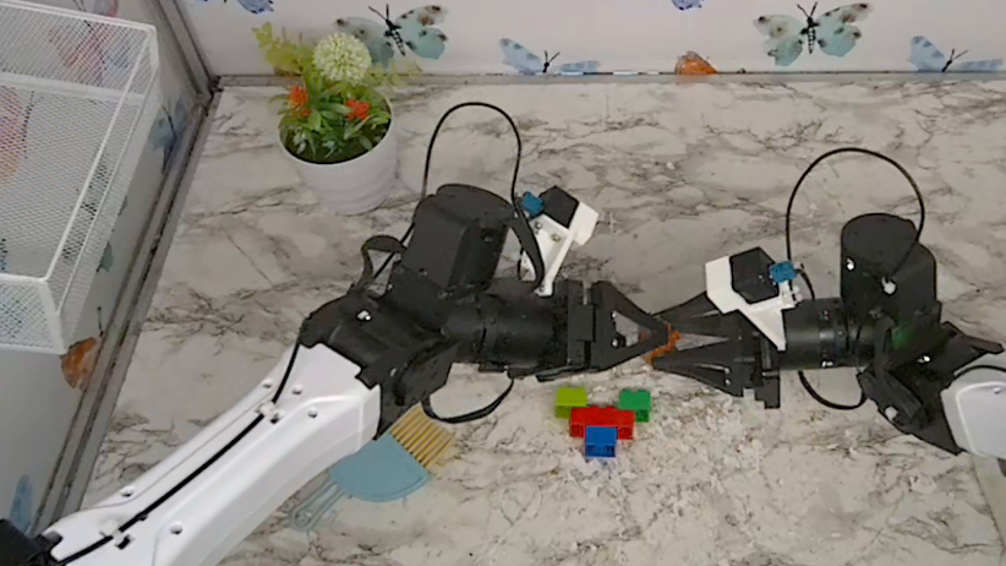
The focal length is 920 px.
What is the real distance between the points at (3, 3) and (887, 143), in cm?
95.9
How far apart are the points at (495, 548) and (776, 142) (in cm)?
59.4
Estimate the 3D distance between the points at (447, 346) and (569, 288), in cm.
10.7
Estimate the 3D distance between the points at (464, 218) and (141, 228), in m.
0.716
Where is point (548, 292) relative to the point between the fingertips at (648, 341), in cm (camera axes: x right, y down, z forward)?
-7.8, -4.6, -4.7
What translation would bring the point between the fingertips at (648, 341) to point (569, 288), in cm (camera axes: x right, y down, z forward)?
-6.2, -5.3, -7.6
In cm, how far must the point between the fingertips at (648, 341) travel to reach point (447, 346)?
20.0
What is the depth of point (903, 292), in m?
0.661
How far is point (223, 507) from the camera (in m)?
0.469
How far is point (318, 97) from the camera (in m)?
0.979
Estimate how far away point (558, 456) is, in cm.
90.7
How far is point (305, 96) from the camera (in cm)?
96.9
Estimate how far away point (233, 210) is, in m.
1.100
